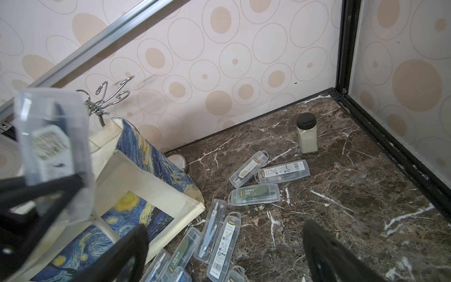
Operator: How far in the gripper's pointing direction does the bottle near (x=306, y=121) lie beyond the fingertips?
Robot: 290 millimeters
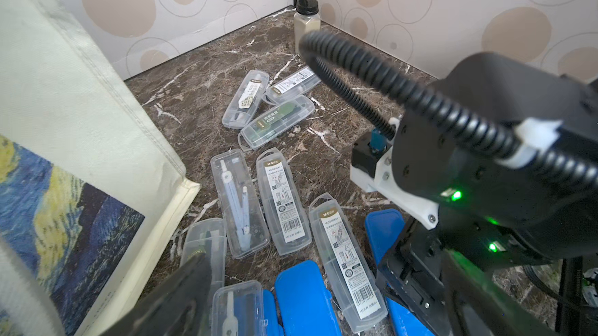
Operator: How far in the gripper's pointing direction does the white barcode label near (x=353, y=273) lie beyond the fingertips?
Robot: 97 millimeters
